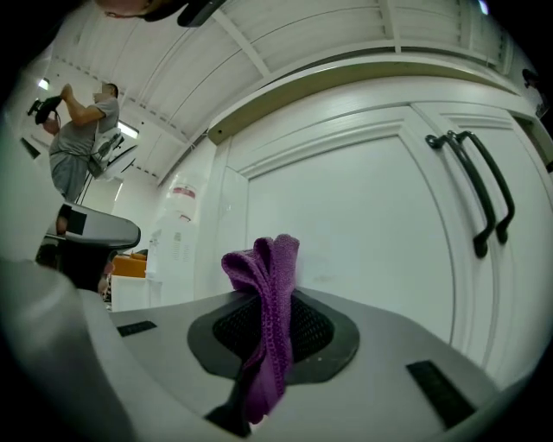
### does the spot at pixel x=203, y=157 sit closer to the lens than the spot at pixel x=320, y=137 does
Write 1 for yes and 0 for no.
0

### depth check: the spot at pixel x=201, y=116 vs the spot at pixel x=361, y=258, which is farther
Reply in plain English.
The spot at pixel x=201, y=116 lies farther out.

### Which is closer: the spot at pixel x=341, y=115, the spot at pixel x=395, y=214? Reply in plain English.
I'd say the spot at pixel x=395, y=214.

### need distance the spot at pixel x=341, y=115 to the spot at pixel x=307, y=235
Report lengths in centimetres. Reply in plain English.
It comes to 15.6 cm.

